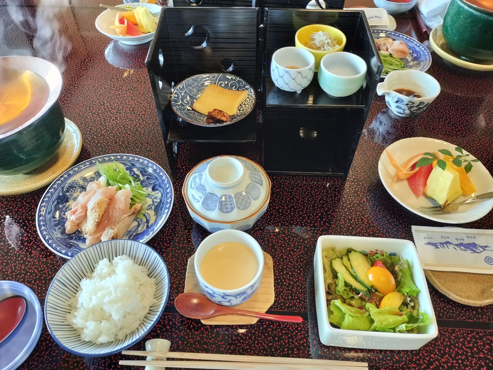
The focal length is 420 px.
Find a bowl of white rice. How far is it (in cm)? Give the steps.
Location: (106, 297)
Endpoints: (53, 338), (160, 257)
Size in the image = √((160 - 53)² + (338 - 257)²) = 134 px
Physical size ≈ 12.1 cm
Depth = focal length · physical size / size in the image = 420 · 12.1 / 134 = 37.9 cm
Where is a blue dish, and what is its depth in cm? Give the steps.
Location: (79, 183)
Endpoints: (36, 220), (171, 183)
Size in the image = √((171 - 36)² + (220 - 183)²) = 140 px
Physical size ≈ 15.7 cm
Depth = focal length · physical size / size in the image = 420 · 15.7 / 140 = 47.1 cm
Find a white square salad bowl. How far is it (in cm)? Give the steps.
Location: (364, 336)
Endpoints: (326, 235), (411, 349)
Size in the image = √((411 - 326)² + (349 - 235)²) = 142 px
Physical size ≈ 12.8 cm
Depth = focal length · physical size / size in the image = 420 · 12.8 / 142 = 37.9 cm
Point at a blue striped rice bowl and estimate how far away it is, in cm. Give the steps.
Location: (73, 284)
Endpoints: (49, 332), (158, 254)
Size in the image = √((158 - 49)² + (332 - 254)²) = 134 px
Physical size ≈ 12.3 cm
Depth = focal length · physical size / size in the image = 420 · 12.3 / 134 = 38.6 cm
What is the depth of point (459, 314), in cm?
41.1
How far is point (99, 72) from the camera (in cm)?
68.2
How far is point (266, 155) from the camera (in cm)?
54.2
